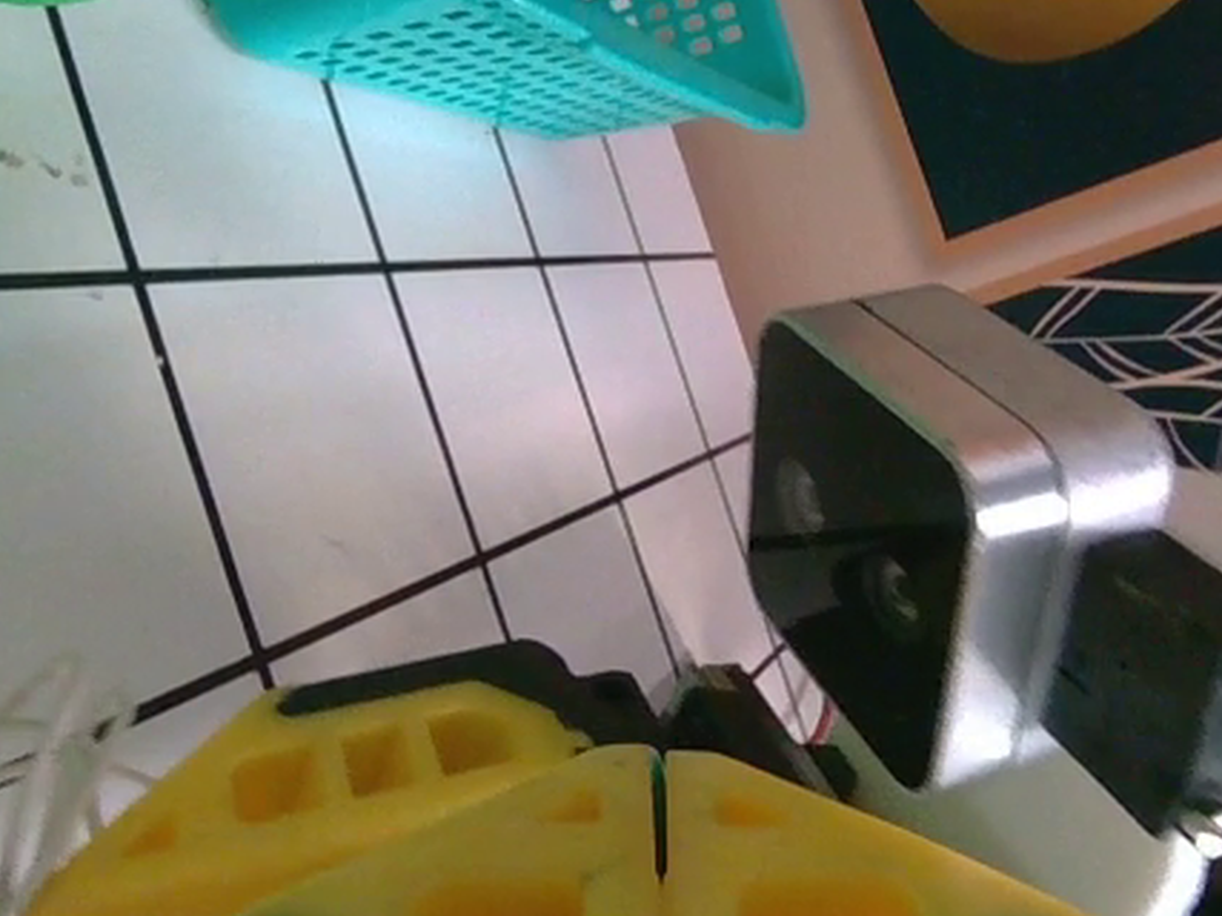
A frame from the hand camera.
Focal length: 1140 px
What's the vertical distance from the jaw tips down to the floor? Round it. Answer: 17 cm
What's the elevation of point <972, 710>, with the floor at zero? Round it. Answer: 19 cm
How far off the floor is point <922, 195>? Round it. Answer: 10 cm
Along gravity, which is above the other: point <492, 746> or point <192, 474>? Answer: Point <492, 746>
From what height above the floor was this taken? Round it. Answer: 22 cm
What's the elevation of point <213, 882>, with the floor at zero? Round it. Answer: 12 cm
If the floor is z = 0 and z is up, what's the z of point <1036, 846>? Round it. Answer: 19 cm
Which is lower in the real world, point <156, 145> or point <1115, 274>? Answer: Point <156, 145>
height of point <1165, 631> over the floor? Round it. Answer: 21 cm
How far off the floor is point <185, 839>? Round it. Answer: 11 cm
